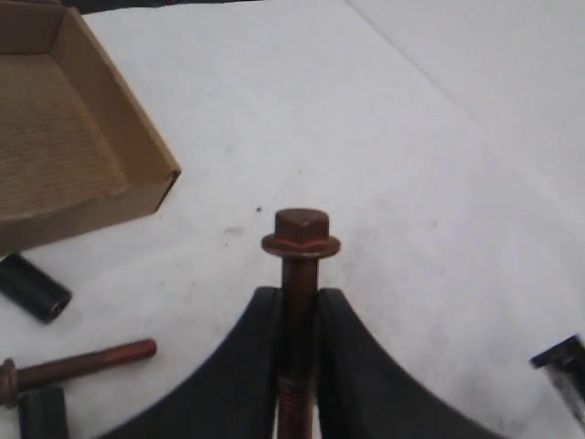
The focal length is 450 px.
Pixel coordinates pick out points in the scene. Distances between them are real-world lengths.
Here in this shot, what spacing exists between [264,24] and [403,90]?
0.23 meters

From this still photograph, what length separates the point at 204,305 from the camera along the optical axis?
0.28m

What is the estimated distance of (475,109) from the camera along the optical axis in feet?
2.21

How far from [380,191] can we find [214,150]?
0.18 meters

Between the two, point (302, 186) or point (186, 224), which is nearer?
point (186, 224)

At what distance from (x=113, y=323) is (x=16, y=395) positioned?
59 mm

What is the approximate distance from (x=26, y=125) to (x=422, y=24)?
22.20 inches

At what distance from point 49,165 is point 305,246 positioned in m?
0.24

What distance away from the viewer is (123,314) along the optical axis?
0.25 metres

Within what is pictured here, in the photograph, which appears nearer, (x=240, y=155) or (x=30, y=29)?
(x=30, y=29)

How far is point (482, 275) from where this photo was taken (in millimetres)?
467

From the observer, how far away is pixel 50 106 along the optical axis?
1.040ft

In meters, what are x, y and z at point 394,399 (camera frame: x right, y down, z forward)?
(0.015, 0.030, 0.069)

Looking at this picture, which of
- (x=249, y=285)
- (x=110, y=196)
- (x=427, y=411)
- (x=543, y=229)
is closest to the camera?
(x=427, y=411)

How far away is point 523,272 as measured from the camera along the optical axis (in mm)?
515

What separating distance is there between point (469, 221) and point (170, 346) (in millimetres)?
389

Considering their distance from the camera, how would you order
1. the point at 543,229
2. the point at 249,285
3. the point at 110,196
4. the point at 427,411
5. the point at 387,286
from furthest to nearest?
the point at 543,229
the point at 387,286
the point at 249,285
the point at 110,196
the point at 427,411

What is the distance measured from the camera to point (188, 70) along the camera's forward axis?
16.98 inches

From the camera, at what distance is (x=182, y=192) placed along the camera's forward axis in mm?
331

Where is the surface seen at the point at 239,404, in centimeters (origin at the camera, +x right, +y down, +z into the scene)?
(-0.8, 3.0, 6.6)

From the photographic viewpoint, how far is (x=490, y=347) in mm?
401

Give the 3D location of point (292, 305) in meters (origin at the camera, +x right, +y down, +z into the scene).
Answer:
(0.000, 0.026, 0.112)
